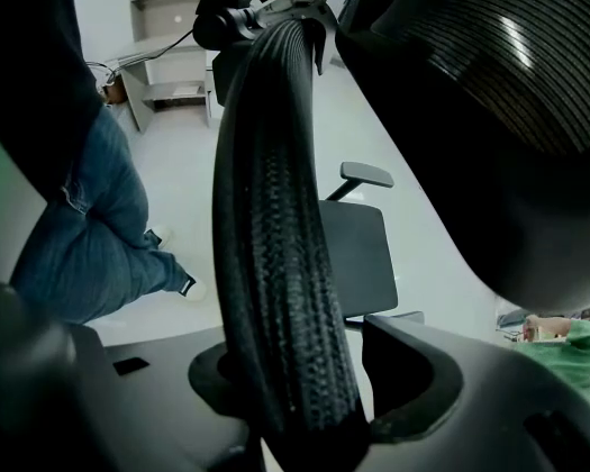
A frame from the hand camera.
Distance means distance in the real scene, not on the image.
* **straight-line distance the spot at pixel <342, 91> to the spot at pixel <189, 265>:** 3.165 meters
* **camera depth of the spot at pixel <342, 91>:** 2.222 meters
* **viewer distance to the spot at pixel <184, 177>:** 1.145 meters
